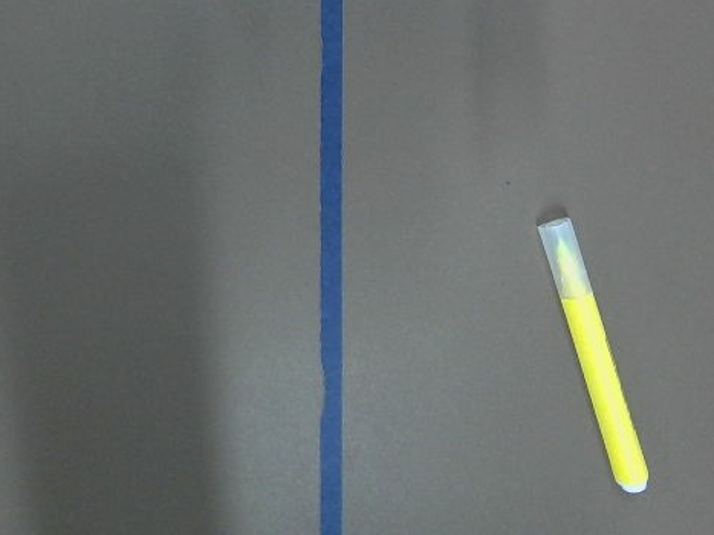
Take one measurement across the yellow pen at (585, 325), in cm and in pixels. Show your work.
Actual size ≈ 13.9 cm
Edges: (553, 220), (636, 492)
Apparent size = √((636 - 553)² + (492 - 220)²) = 284 px
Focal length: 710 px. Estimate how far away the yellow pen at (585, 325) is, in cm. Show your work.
Distance = focal length · actual size / apparent size = 710 · 13.9 / 284 = 34.8 cm
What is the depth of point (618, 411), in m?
0.335
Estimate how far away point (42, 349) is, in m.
0.320
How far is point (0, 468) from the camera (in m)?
0.320
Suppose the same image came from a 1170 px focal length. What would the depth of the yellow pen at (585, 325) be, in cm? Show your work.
Distance = focal length · actual size / apparent size = 1170 · 13.9 / 284 = 57.3 cm
